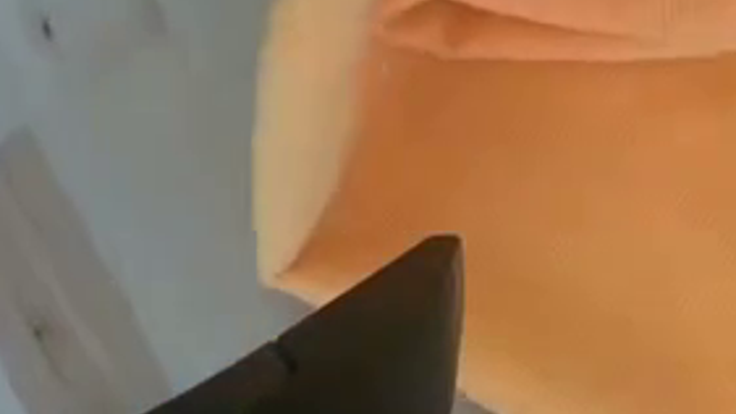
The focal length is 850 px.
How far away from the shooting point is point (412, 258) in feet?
0.33

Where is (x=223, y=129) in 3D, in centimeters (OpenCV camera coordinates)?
(-4.2, -2.4, 27.4)

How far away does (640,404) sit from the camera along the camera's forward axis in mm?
221

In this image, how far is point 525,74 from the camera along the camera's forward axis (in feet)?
0.80

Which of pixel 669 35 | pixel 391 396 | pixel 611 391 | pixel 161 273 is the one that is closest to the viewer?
pixel 391 396

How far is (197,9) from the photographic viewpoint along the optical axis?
0.928 ft

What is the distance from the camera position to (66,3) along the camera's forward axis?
0.29 m

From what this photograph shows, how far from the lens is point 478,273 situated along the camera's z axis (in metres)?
0.24

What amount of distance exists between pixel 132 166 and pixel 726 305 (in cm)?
18.1

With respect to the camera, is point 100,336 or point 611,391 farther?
point 100,336

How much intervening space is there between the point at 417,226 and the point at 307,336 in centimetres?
16.4

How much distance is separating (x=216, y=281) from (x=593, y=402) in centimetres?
11.5

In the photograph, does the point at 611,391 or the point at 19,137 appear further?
the point at 19,137

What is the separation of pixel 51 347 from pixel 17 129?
0.07 m

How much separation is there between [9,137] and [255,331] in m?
0.10

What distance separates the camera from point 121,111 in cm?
28.3

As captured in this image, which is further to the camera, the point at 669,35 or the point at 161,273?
the point at 161,273

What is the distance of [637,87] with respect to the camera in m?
0.24

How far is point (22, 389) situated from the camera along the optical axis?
0.909 feet

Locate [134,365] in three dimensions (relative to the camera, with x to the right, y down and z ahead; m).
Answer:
(-0.064, 0.045, 0.270)

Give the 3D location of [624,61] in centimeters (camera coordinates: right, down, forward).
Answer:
(7.5, -4.2, 23.8)

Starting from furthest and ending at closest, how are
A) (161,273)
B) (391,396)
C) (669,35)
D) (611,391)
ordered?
(161,273), (611,391), (669,35), (391,396)

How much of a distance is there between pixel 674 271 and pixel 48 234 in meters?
0.19
